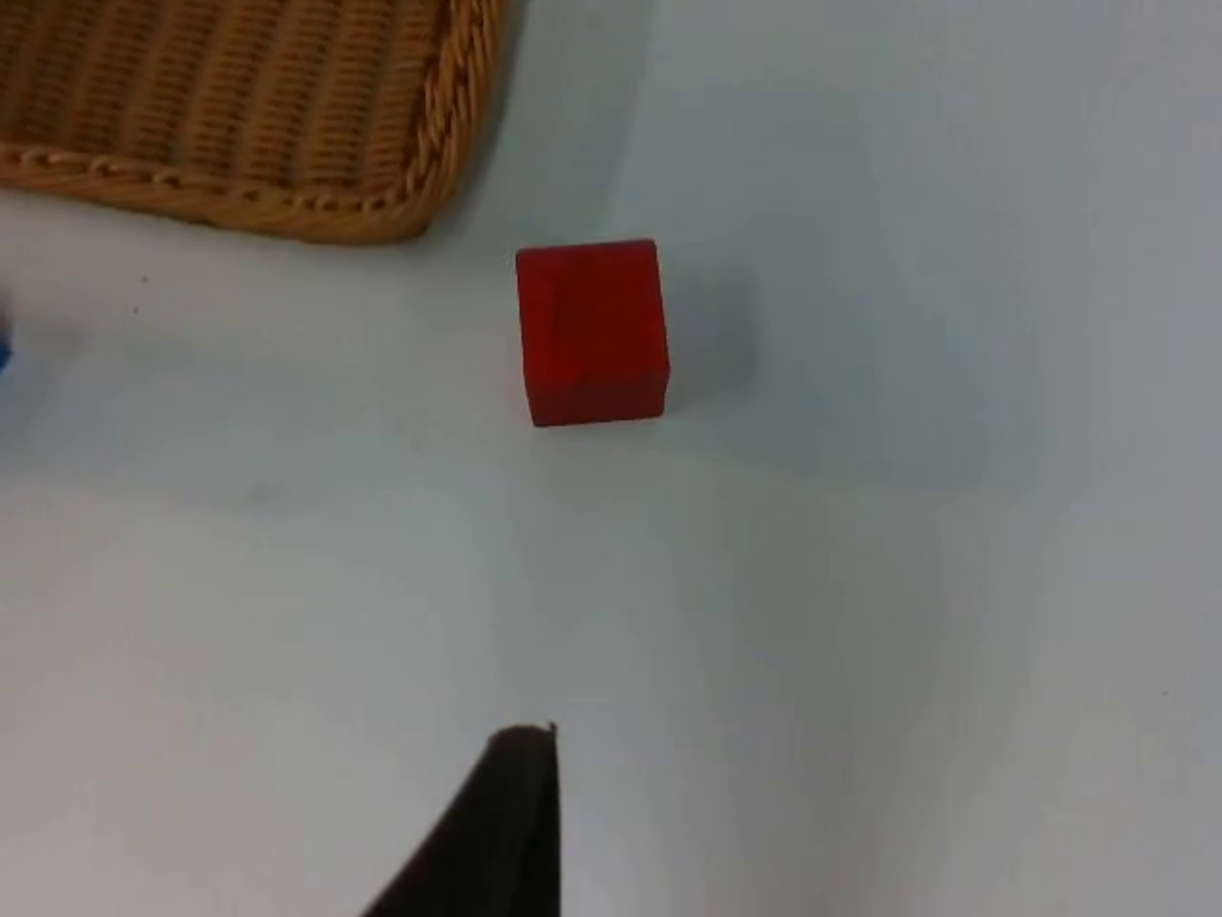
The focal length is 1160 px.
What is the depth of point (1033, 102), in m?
0.467
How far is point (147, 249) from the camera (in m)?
0.450
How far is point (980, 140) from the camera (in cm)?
46.2
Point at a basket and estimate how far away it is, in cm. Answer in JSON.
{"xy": [289, 172], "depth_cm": 44.7}
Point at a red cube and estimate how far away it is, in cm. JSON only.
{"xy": [594, 331], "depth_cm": 38.8}
